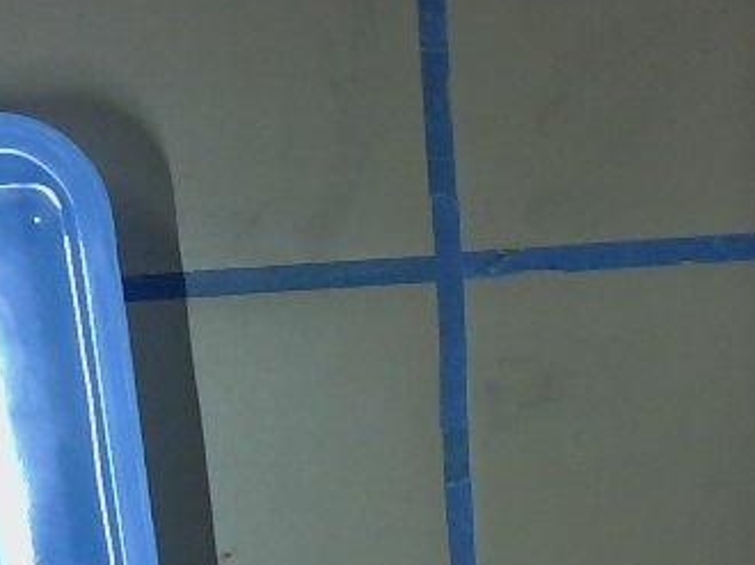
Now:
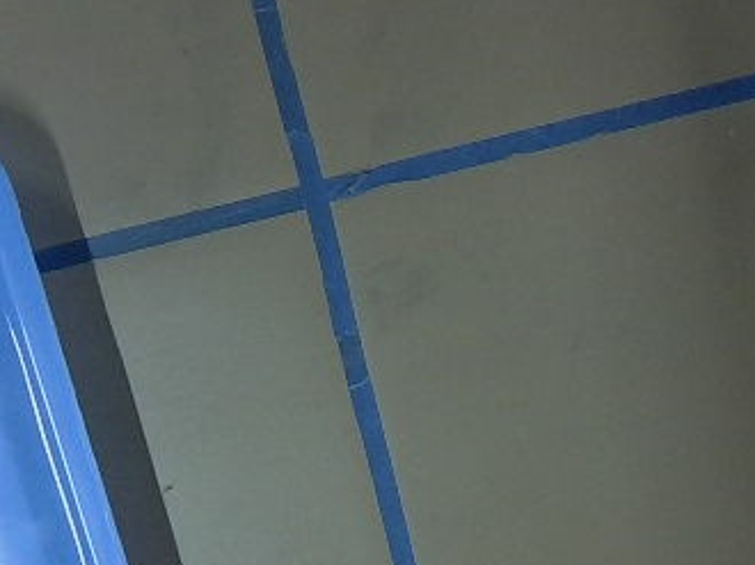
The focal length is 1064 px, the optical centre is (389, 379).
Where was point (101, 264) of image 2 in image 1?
[195, 303]
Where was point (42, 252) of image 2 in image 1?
[131, 280]
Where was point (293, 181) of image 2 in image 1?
[428, 249]
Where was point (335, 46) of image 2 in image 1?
[505, 105]
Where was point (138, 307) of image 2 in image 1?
[228, 357]
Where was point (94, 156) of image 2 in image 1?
[209, 183]
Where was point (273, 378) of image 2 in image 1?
[363, 460]
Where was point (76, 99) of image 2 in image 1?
[199, 116]
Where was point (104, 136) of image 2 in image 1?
[223, 162]
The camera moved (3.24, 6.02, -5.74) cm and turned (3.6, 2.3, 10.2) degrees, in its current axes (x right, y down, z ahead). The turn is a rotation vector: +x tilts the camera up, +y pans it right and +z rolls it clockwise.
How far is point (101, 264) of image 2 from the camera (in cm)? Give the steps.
In image 1: (195, 303)
Lens distortion: small
Corrected for the turn = (195, 303) rotated by (-3.6, -2.3, -10.2) degrees = (147, 409)
Parallax in y = 409 − 264 = 145 px
Pixels from centre = 409 − 379 = 30 px
Depth = (focal length × move down − pixels from centre × move ahead) / parallax = (1064 × 6.02 − 30 × (-5.74)) / 145 = (6405.28 − (-172.2)) / 145 = 6577.48 / 145 = 45.4 cm
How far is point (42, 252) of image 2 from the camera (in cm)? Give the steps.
In image 1: (131, 280)
Lens distortion: small
Corrected for the turn = (131, 280) rotated by (-3.6, -2.3, -10.2) degrees = (79, 397)
Parallax in y = 397 − 252 = 145 px
Pixels from centre = 397 − 379 = 18 px
Depth = (focal length × move down − pixels from centre × move ahead) / parallax = (1064 × 6.02 − 18 × (-5.74)) / 145 = (6405.28 − (-103.32)) / 145 = 6508.6 / 145 = 44.9 cm
